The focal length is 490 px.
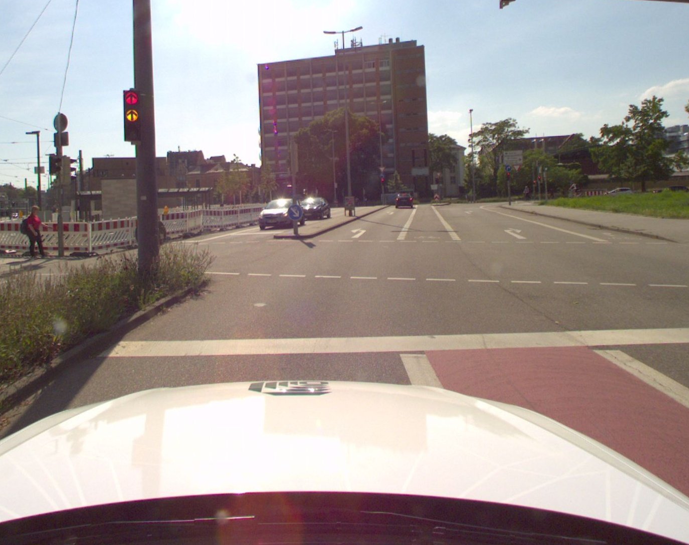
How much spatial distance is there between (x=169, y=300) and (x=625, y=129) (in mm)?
91652

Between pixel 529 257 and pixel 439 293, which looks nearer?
pixel 439 293

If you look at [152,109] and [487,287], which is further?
[487,287]

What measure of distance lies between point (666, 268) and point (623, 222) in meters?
12.6

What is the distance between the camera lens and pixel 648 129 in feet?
272

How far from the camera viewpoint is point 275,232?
840 inches

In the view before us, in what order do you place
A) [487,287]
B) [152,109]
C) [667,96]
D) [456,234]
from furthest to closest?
[667,96]
[456,234]
[487,287]
[152,109]

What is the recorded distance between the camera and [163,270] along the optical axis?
7.73m

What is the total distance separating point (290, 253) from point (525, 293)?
272 inches

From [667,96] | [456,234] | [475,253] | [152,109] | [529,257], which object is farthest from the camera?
[667,96]

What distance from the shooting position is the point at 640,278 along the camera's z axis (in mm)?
9349

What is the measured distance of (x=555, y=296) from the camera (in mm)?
7780

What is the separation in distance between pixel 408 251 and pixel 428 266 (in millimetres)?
2785

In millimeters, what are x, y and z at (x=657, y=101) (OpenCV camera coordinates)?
(47812, -26487, 79594)

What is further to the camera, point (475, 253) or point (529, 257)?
point (475, 253)

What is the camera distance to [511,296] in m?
7.81

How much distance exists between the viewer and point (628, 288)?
8.38 meters

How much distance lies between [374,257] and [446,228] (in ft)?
33.0

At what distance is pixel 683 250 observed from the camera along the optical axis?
1331 centimetres

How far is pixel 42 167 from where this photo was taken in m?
18.9

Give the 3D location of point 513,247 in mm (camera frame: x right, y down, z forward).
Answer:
(4486, -735, 14099)

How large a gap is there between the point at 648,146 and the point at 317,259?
87143mm

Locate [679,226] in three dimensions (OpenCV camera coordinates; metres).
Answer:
(11.63, -1.74, 18.91)
